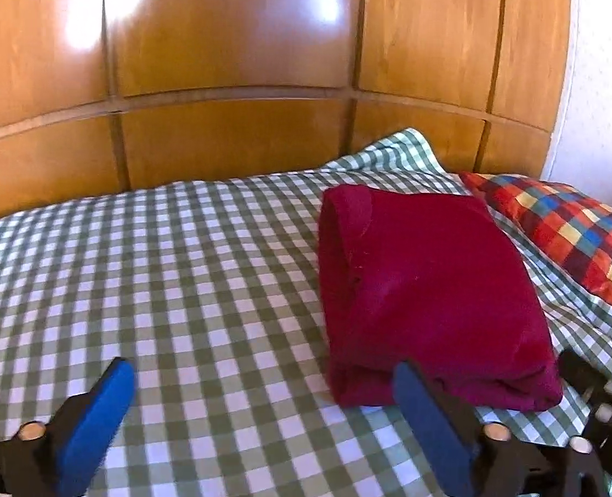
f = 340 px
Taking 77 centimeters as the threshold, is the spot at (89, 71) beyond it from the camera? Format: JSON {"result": false}
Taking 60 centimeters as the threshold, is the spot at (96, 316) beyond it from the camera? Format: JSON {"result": false}
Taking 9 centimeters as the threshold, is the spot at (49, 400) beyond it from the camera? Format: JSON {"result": true}
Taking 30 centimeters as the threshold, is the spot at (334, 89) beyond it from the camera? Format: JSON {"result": true}
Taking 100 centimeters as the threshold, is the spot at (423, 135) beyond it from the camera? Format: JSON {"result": false}
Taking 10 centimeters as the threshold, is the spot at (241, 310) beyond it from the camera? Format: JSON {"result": true}
